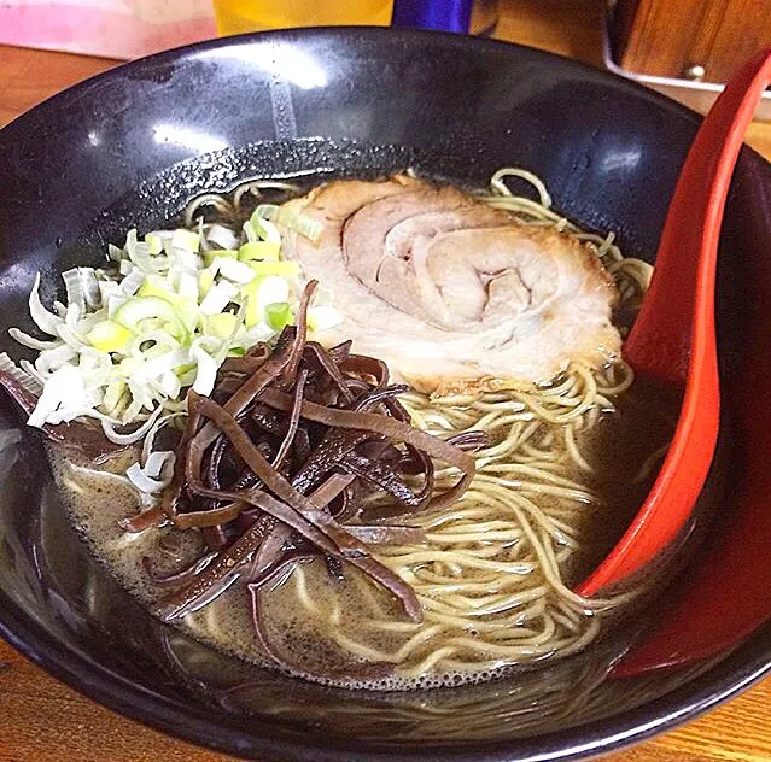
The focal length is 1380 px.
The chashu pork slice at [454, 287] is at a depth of 353 millimetres.
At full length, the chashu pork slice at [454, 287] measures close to 90 millimetres.
